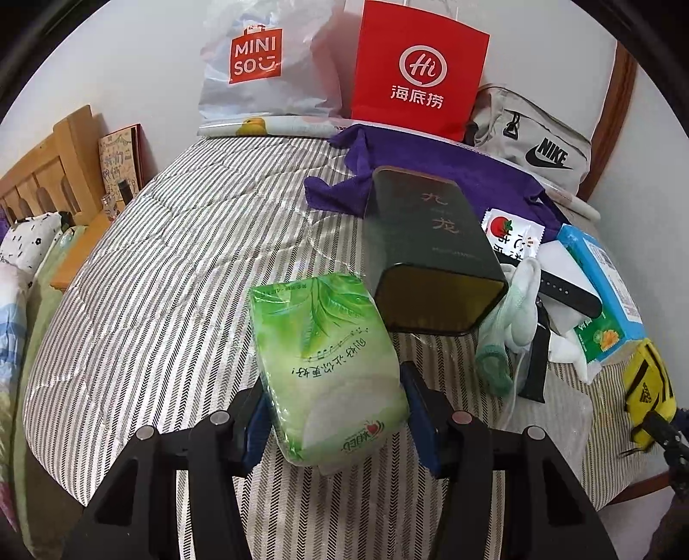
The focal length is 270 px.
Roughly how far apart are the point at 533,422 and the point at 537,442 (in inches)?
5.01

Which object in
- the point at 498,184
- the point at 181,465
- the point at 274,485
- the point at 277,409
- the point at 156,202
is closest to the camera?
the point at 181,465

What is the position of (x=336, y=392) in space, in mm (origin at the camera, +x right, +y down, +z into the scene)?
(-1, 33, 91)

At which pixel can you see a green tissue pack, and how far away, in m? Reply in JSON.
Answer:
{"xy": [327, 361], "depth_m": 0.098}

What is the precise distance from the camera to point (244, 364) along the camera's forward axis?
0.151 metres

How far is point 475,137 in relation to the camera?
42.6 centimetres

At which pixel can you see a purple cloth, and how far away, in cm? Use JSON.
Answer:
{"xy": [473, 181], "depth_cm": 34.1}

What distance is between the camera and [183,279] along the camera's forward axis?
0.183 meters

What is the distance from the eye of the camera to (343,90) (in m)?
0.379

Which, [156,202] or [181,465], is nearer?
[181,465]

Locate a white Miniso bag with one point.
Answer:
[258,65]

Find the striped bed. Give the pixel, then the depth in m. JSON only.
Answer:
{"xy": [172, 258], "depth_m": 0.196}

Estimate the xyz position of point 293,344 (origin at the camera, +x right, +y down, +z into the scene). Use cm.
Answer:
(-1.8, 1.7, 9.9)

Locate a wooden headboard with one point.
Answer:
(39,172)

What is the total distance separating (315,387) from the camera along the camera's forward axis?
9.1cm

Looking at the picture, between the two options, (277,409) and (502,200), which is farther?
(502,200)

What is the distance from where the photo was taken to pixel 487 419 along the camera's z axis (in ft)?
0.467

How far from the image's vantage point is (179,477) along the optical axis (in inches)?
3.96

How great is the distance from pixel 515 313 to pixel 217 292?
20.1 centimetres

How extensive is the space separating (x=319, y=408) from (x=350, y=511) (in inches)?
3.07

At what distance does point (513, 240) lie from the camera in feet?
0.656

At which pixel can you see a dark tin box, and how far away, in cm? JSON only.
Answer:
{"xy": [430, 254], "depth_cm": 13.2}

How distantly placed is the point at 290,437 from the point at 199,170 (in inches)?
13.98
